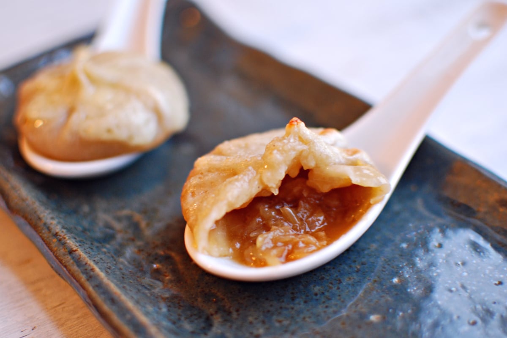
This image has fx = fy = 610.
I need the length of the dumpling at (x=278, y=193). Measure in inches.
2.1 inches, roughly.
What's your best estimate of how long the caramelized onion filling is? Measure in inches.
Approximately 1.6 inches.
